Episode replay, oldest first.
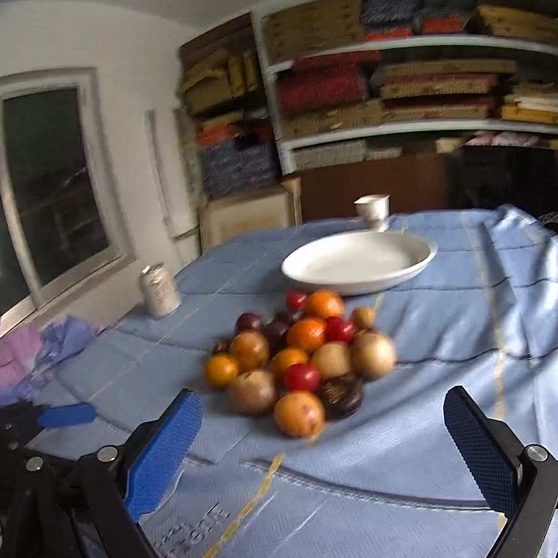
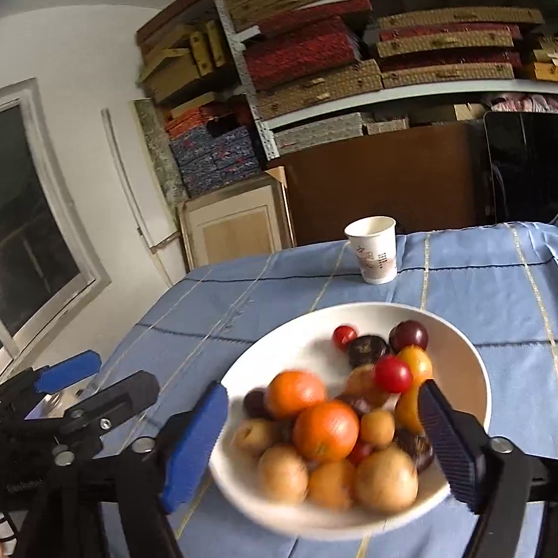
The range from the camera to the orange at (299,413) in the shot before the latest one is 0.23 metres.
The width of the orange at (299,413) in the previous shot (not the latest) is 0.04 metres.
